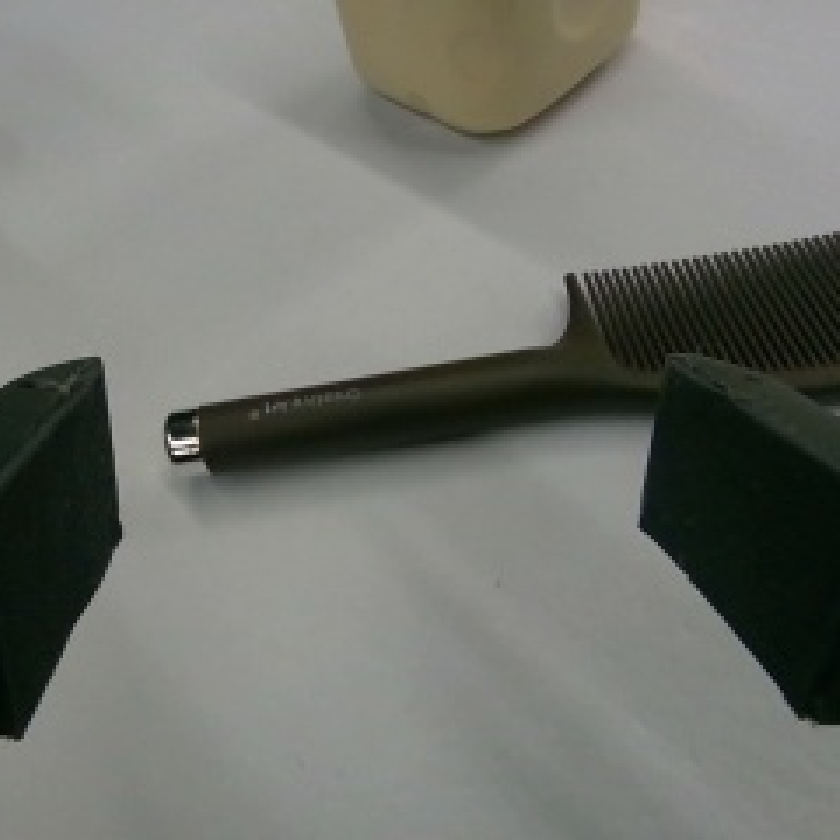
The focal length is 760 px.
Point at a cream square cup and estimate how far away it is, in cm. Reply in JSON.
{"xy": [484, 57], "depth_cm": 22.7}
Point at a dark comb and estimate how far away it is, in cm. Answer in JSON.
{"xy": [638, 344], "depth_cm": 19.2}
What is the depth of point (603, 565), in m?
0.17
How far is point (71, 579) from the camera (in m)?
0.09
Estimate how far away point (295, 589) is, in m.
0.19
